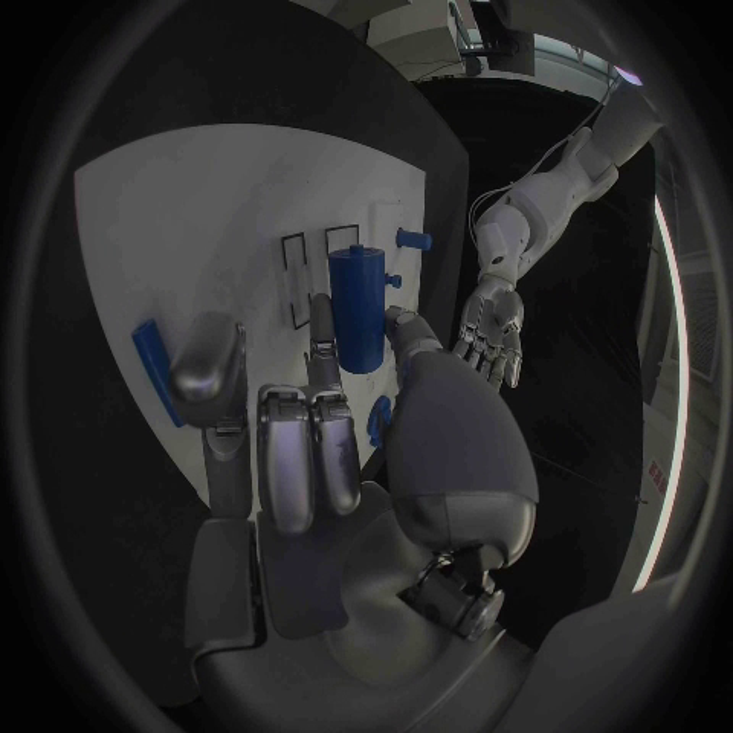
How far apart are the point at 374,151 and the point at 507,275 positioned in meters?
0.25

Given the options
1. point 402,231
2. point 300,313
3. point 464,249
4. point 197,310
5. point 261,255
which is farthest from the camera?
point 464,249

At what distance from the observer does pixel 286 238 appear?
0.12 m

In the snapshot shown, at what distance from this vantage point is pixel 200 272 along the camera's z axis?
0.311 feet

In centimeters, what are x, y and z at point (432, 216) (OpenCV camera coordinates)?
(13.4, -22.2, 32.8)

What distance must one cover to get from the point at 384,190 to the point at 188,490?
30.0 centimetres

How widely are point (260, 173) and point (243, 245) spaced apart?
0.135 feet

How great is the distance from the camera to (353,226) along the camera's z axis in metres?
0.16

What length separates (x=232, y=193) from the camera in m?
0.10

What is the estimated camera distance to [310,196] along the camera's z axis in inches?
5.46

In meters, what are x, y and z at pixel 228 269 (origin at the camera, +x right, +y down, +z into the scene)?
(-0.083, -0.049, 0.108)

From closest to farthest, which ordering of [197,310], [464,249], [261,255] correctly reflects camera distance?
[197,310]
[261,255]
[464,249]

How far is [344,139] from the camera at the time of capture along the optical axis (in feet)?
0.47

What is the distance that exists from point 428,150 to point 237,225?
1.073 ft

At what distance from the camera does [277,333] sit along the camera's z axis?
0.499 ft

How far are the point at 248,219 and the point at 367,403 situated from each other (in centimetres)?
24.9

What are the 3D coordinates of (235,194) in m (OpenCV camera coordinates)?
(-0.077, -0.085, 0.096)

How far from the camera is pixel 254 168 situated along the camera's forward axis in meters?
0.10

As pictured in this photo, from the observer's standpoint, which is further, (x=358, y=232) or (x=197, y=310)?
(x=358, y=232)

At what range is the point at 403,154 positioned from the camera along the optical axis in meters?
0.21

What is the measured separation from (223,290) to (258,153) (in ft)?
0.25

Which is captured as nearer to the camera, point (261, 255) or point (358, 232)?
point (261, 255)

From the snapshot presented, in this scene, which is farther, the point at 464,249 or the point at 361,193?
the point at 464,249
